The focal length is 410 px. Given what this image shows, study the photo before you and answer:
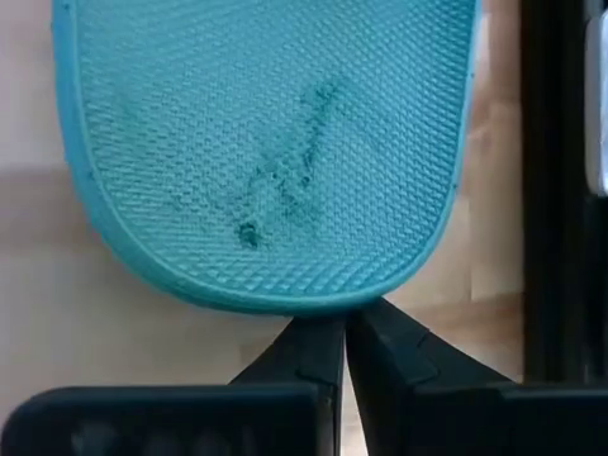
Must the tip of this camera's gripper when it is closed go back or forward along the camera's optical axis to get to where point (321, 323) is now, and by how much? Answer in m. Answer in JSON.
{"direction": "back", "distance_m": 0.030}

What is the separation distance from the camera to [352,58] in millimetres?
94

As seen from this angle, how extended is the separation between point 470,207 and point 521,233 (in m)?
0.022

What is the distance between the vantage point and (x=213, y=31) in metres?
0.083

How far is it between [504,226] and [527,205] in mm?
10

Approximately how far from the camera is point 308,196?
9.0cm

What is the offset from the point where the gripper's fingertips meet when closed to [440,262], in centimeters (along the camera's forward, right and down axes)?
(1.2, 2.7, -0.8)

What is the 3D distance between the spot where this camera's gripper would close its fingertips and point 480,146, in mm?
61

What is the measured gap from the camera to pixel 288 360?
6.5 centimetres

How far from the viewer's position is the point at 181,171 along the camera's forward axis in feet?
0.267

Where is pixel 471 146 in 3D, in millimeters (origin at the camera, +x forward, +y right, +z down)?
(123, 50, -25)

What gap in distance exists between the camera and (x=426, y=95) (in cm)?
10.0

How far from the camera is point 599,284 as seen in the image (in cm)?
11.0

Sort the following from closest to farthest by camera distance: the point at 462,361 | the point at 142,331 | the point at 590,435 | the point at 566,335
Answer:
the point at 590,435 < the point at 462,361 < the point at 142,331 < the point at 566,335

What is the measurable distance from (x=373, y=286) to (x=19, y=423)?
0.232 ft

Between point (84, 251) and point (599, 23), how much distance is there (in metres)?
0.140

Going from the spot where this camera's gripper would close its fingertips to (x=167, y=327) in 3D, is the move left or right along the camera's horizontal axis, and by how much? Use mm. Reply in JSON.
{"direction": "left", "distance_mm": 43}

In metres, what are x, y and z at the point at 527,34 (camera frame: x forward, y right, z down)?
(0.125, 0.069, -0.060)

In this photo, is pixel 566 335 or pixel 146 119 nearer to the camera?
pixel 146 119

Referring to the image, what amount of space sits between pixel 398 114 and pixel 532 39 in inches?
2.44

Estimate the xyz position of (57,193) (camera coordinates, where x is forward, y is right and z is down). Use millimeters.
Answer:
(83, -49, -7)

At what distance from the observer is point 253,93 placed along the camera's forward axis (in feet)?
0.284

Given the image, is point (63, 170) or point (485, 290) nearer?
point (63, 170)

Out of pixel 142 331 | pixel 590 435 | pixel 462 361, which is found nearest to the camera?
pixel 590 435

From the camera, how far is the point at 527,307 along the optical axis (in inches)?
5.22

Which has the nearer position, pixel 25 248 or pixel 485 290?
pixel 25 248

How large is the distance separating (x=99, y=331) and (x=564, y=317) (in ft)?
0.414
